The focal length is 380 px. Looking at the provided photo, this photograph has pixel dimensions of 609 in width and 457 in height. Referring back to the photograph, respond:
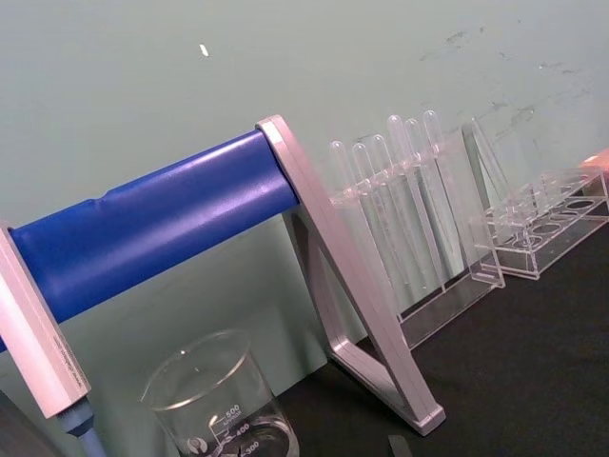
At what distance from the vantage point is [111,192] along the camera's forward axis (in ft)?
0.861

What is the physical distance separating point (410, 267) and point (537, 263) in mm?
155

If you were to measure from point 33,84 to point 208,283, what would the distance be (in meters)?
0.268

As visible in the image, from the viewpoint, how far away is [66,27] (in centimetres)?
36.8

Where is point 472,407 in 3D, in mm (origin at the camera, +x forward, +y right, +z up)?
(332, 149, -165)

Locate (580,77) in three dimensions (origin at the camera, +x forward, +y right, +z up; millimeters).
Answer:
(667, 494, 261)

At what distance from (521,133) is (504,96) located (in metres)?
0.071

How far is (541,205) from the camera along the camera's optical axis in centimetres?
51.8

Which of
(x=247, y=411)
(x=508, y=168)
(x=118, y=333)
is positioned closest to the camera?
(x=247, y=411)

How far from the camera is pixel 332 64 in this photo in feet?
1.570

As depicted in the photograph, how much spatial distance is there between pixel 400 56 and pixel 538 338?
389 millimetres

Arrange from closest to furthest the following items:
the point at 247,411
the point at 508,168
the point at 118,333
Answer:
the point at 247,411 → the point at 118,333 → the point at 508,168

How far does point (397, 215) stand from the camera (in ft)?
1.535

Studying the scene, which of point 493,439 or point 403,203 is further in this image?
point 403,203

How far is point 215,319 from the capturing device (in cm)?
44.8

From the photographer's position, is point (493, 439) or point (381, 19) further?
point (381, 19)

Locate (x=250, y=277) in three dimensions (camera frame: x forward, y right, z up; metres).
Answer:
(0.460, -0.068, -0.067)

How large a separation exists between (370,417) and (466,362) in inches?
4.42

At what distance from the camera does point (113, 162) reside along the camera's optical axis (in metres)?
0.394

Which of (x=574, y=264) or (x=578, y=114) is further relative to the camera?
(x=578, y=114)

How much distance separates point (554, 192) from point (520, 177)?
10.2 centimetres

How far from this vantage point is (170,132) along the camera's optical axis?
41.3cm

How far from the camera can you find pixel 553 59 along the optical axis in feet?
2.091
